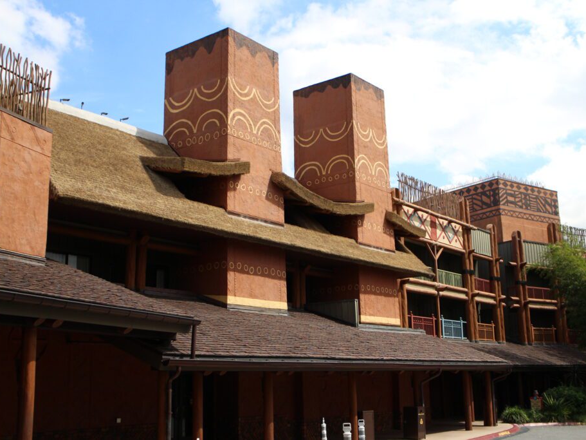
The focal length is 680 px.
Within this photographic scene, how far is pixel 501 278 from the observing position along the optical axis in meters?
40.2

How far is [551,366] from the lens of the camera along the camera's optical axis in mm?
33778

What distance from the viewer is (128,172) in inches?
718

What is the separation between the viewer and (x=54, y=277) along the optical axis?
1249 cm

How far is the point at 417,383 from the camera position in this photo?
23614mm

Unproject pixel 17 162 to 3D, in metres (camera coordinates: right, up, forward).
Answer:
(-5.62, 1.17, 13.81)

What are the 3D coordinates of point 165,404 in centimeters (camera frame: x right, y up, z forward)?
(-260, -375, 1379)

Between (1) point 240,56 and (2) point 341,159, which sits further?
(2) point 341,159

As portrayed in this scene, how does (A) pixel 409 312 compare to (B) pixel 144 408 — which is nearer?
(B) pixel 144 408

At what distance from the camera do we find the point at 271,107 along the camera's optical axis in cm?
2315

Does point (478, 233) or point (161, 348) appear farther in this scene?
point (478, 233)

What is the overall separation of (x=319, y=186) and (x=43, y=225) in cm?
1460

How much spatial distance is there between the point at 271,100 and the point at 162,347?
11.9 m

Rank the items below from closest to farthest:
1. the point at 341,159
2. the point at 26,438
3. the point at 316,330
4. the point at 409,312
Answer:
the point at 26,438, the point at 316,330, the point at 341,159, the point at 409,312

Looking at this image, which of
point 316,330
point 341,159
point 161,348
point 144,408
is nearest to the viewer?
point 161,348

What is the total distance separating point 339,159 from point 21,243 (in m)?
15.5

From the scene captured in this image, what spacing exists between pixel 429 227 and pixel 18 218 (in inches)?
870

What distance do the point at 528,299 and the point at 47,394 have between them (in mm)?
31319

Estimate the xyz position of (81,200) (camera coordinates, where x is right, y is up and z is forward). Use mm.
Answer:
(-4610, 435, 14758)

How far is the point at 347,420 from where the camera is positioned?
2253 cm

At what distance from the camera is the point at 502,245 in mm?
41435

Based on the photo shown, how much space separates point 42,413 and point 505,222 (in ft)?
128

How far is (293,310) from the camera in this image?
893 inches
